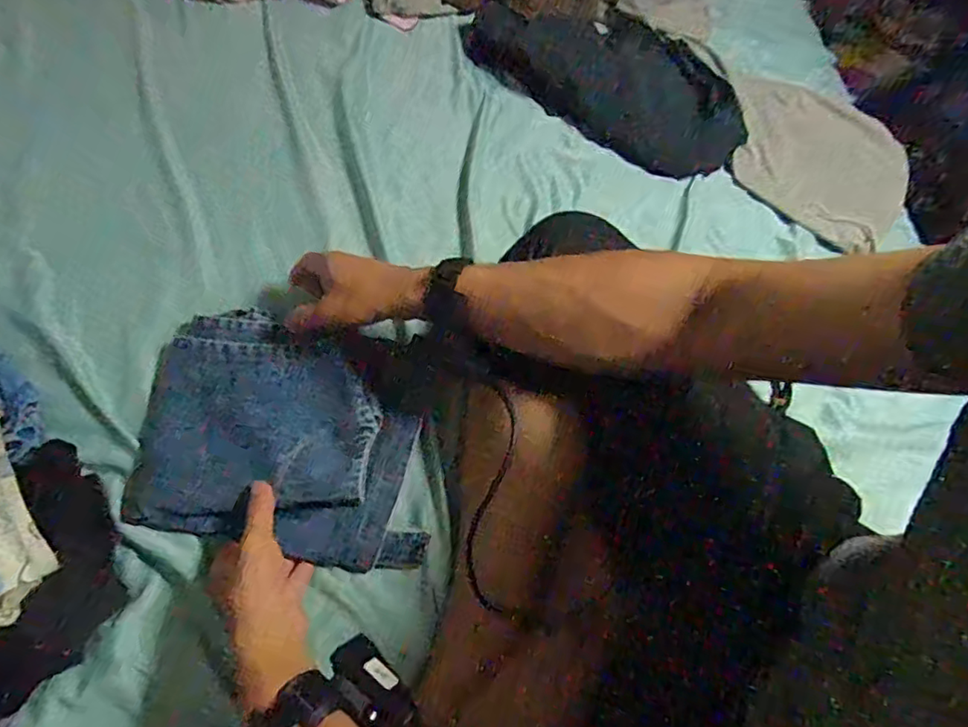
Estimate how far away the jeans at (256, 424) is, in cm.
54.4
